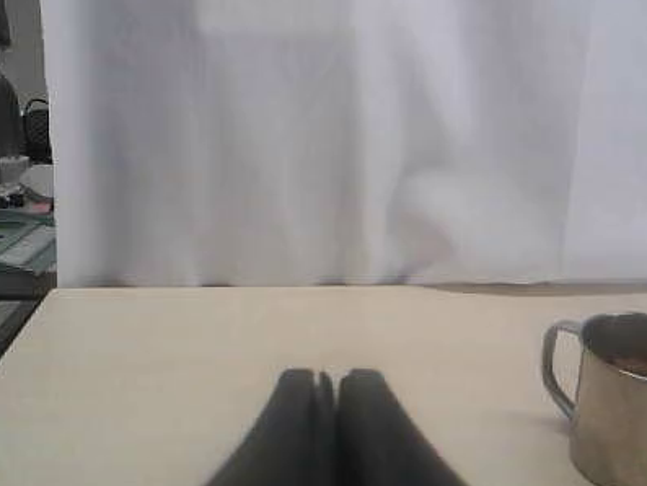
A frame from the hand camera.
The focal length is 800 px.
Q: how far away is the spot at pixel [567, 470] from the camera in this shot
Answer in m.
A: 0.469 metres
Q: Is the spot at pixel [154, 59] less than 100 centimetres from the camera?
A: yes
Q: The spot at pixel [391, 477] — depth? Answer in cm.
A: 8.4 centimetres
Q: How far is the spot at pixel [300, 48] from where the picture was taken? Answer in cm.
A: 62.4 centimetres
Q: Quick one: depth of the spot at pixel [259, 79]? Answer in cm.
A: 63.5 centimetres
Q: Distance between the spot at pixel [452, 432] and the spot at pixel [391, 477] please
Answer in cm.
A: 43.9 centimetres
